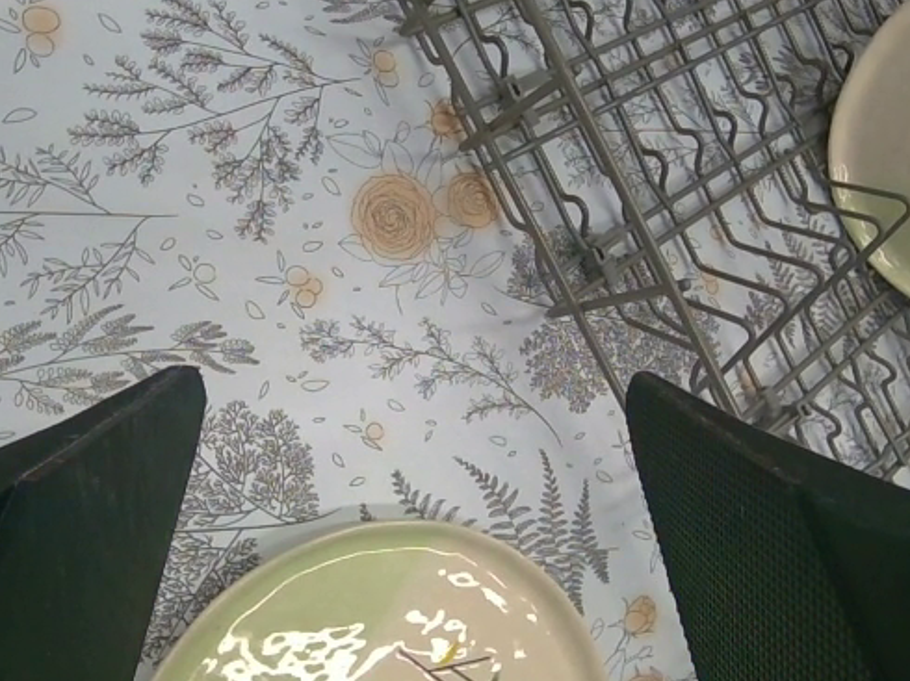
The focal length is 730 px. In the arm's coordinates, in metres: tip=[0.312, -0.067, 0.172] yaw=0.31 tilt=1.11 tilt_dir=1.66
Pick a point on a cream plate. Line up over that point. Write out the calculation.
Cream plate: pixel (387, 629)
Spot straight below the gripper: (256, 408)
Gap right in the picture ≈ 0.056 m
Gap up in the picture ≈ -0.087 m
Picture right, in the arm's axes = (cos(yaw), sin(yaw)) = (cos(0.31), sin(0.31)) = (0.952, 0.305)
Picture up, in the arm's axes = (-sin(yaw), cos(yaw)) = (-0.305, 0.952)
Move = gap right × picture right + gap up × picture up = 0.056 × (0.952, 0.305) + (-0.087) × (-0.305, 0.952) = (0.080, -0.066) m
Target = tip + move = (0.312, -0.067) + (0.080, -0.066) = (0.392, -0.133) m
Distance to move = √(0.080² + (-0.066)²) = 0.104 m
Lined up before the move (within 0.02 m)? 0.104 ≥ 0.02, so no
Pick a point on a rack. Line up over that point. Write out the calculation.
Rack: pixel (647, 17)
Spot straight below the gripper: (256, 408)
Gap right in the picture ≈ 0.196 m
Gap up in the picture ≈ 0.210 m
Picture right, in the arm's axes = (cos(yaw), sin(yaw)) = (cos(0.31), sin(0.31)) = (0.952, 0.305)
Picture up, in the arm's axes = (-sin(yaw), cos(yaw)) = (-0.305, 0.952)
Move = gap right × picture right + gap up × picture up = 0.196 × (0.952, 0.305) + 0.210 × (-0.305, 0.952) = (0.123, 0.260) m
Target = tip + move = (0.312, -0.067) + (0.123, 0.260) = (0.435, 0.193) m
Distance to move = √(0.123² + 0.260²) = 0.288 m
Lined up before the move (within 0.02 m)? 0.288 ≥ 0.02, so no
